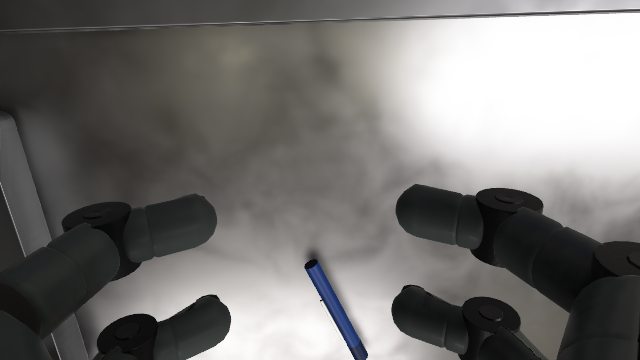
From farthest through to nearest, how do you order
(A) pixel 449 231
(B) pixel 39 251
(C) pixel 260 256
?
(C) pixel 260 256, (A) pixel 449 231, (B) pixel 39 251

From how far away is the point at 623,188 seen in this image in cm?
34.2

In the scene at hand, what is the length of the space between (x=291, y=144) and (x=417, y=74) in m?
0.114

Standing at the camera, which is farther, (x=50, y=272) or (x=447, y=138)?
(x=447, y=138)

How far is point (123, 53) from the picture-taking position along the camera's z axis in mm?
289

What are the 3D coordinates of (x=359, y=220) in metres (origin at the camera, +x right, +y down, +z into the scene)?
(0.035, 0.036, 0.344)

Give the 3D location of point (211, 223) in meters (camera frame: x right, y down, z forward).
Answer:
(-0.031, 0.012, 0.110)

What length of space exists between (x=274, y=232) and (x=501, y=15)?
9.54 inches

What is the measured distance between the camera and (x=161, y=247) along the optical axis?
0.103m

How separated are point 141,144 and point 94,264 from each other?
0.249 meters

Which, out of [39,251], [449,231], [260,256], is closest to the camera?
[39,251]

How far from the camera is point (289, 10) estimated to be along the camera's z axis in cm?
25.0

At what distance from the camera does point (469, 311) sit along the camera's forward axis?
115mm

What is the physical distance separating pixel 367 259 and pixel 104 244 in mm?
289

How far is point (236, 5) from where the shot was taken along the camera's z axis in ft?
0.814

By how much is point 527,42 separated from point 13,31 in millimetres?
362

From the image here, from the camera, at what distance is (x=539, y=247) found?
8.5cm

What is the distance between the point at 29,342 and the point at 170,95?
0.267 meters

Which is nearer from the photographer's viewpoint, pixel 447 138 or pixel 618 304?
pixel 618 304

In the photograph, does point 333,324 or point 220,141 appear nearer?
point 220,141

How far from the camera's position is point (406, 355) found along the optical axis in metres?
0.400

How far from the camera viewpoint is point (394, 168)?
0.328m

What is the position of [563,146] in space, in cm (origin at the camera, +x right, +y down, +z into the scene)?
(20.7, -2.8, 32.6)
